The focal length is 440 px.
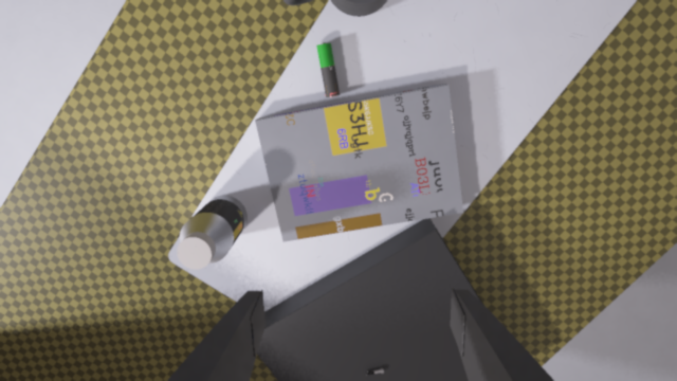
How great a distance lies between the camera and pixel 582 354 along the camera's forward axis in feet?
4.94

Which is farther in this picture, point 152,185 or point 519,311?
point 519,311

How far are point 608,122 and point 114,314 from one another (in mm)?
581

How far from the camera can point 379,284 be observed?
444mm

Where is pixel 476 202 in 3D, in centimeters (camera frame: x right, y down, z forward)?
(14.7, 1.3, 46.6)

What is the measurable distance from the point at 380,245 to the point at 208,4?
0.30 m

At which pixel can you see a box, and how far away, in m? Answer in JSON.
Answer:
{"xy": [372, 316], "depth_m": 0.454}

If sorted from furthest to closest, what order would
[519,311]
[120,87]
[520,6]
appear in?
[519,311] > [120,87] > [520,6]

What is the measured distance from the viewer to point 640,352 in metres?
1.50

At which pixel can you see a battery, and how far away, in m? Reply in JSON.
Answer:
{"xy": [328, 69], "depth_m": 0.417}

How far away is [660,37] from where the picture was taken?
0.42 m

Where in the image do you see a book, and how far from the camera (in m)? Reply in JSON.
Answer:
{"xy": [362, 163], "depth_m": 0.433}

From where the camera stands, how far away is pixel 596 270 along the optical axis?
483 mm

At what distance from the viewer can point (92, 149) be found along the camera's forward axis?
0.46m

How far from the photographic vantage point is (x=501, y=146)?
44.7 cm

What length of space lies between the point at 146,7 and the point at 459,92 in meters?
0.32

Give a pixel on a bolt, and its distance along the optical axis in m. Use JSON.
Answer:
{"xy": [376, 372], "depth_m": 0.466}

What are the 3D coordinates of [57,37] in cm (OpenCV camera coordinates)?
(-81.6, -44.4, 126.7)

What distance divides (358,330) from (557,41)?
1.146ft

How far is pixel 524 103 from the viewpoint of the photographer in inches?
17.13

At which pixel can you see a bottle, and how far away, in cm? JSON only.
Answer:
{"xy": [212, 232], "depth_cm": 39.1}

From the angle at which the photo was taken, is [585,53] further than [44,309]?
No
